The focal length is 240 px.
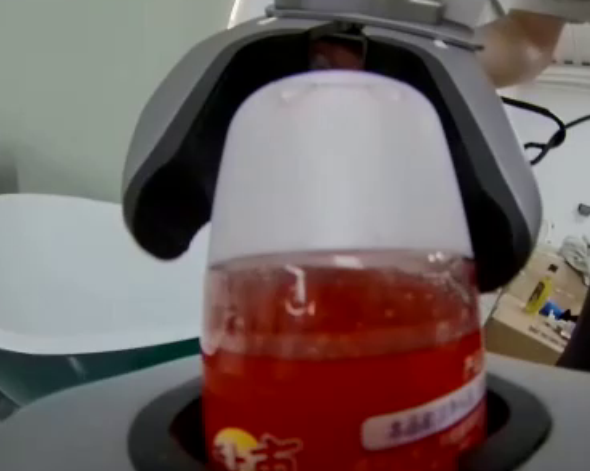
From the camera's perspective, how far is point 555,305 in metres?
0.591

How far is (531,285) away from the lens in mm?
680

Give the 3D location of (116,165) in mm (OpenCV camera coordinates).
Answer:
(-700, -261, 838)

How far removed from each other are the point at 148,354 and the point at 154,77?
97.2 cm

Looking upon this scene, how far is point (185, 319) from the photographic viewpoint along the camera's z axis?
83.9cm

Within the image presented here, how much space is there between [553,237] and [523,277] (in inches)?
72.99

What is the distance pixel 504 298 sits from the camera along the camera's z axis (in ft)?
2.376

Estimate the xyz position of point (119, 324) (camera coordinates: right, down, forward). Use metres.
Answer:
(-0.565, 0.280, 0.686)

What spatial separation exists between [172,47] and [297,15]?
1.054 m

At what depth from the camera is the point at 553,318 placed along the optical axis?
572 millimetres

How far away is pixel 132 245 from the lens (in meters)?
0.754

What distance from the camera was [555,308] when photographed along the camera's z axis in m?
0.587

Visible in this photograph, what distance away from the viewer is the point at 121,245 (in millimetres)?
727

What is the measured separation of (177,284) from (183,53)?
88.0cm

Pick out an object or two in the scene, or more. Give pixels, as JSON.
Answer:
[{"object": "bottle", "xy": [342, 369]}]
